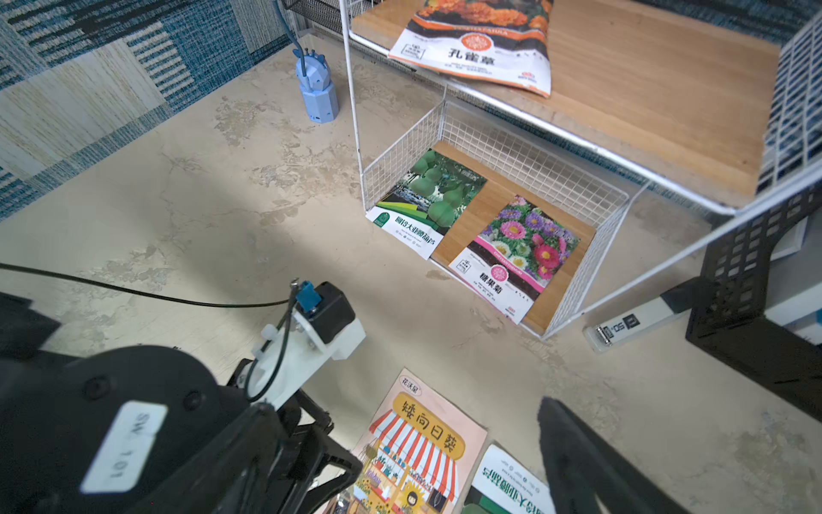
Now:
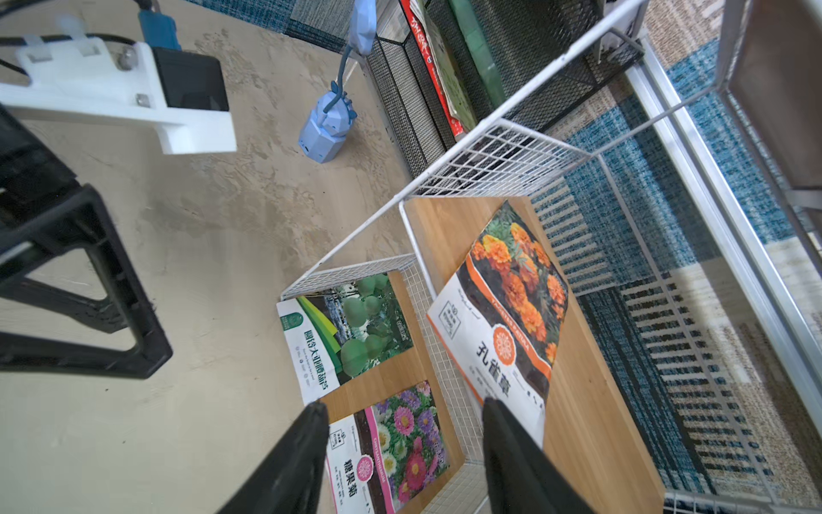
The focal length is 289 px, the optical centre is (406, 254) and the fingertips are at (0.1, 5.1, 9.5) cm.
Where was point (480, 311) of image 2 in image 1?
[442, 36]
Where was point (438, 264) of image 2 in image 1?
[391, 36]
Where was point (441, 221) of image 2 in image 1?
[383, 16]
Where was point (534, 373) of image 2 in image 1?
[520, 43]
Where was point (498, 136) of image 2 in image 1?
out of view
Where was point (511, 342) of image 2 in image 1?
[484, 38]
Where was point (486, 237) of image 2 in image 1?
[431, 1]
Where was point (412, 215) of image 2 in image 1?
[359, 31]
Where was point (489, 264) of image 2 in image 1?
[442, 12]
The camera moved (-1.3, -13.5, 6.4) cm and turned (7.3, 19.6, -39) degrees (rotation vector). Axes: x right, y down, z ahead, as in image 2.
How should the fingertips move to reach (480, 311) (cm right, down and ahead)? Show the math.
In image 1: (442, 36)
Lens distortion: small, but non-square pixels can throw off triangulation
Estimated depth ≈ 18.4 cm
Right of the camera ≈ 4.8 cm
Down from the camera ≈ 3.4 cm
From the fingertips = (right, down, depth) - fingertips = (4.8, 3.4, 18.4) - (0.1, 5.1, 9.5) = (4.7, -1.7, 8.9) cm
Is that point where the fingertips would close? no
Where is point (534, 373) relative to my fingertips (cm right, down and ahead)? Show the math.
In image 1: (520, 43)
Lens distortion: small, but non-square pixels can throw off triangulation
Estimated depth ≈ 19.7 cm
Right of the camera ≈ 8.7 cm
Down from the camera ≈ 7.5 cm
From the fingertips = (right, down, depth) - fingertips = (8.7, 7.5, 19.7) - (0.1, 5.1, 9.5) = (8.6, 2.4, 10.2) cm
Is that point where the fingertips would close? no
